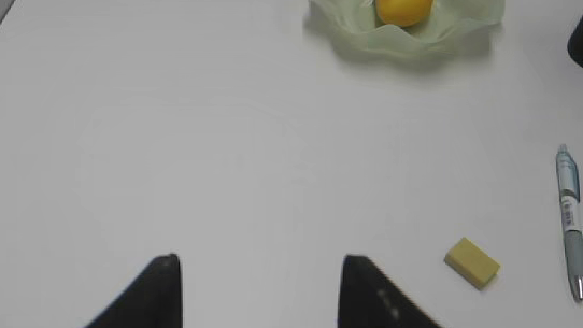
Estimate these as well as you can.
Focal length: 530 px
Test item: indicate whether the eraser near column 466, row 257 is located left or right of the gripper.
For alignment with the eraser near column 466, row 257, the direction of travel is right.
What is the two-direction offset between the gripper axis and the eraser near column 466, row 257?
To line the gripper up with the eraser near column 466, row 257 in its own frame, it should move 15 cm to the right and 13 cm down.
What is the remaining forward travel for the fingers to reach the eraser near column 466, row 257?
The forward distance from the fingertips along the gripper's axis to the eraser near column 466, row 257 is 23 cm.
